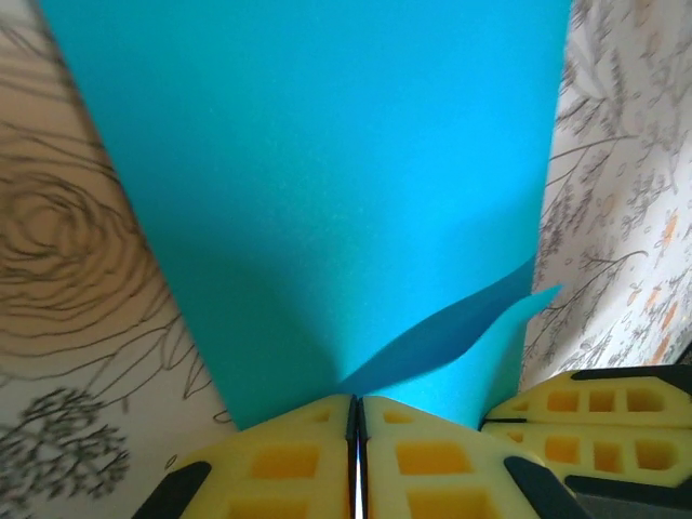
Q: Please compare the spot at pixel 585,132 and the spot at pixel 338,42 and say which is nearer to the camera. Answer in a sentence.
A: Checking the spot at pixel 585,132 against the spot at pixel 338,42, the one with less depth is the spot at pixel 338,42.
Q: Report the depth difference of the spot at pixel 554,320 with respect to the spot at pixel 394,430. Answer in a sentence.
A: Taking the spot at pixel 394,430 as the reference, the spot at pixel 554,320 is farther away by 9.2 cm.
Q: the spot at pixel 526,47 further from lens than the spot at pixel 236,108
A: yes
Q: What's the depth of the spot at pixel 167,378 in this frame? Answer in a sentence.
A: The distance between the lens and the spot at pixel 167,378 is 7.0 cm.
